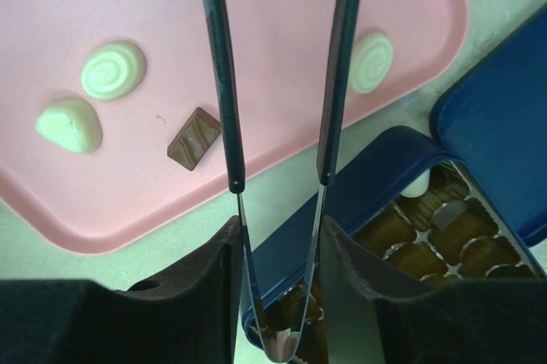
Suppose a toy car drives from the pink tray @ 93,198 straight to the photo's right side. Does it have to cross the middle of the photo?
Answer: yes
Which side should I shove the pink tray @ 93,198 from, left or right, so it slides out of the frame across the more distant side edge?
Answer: left
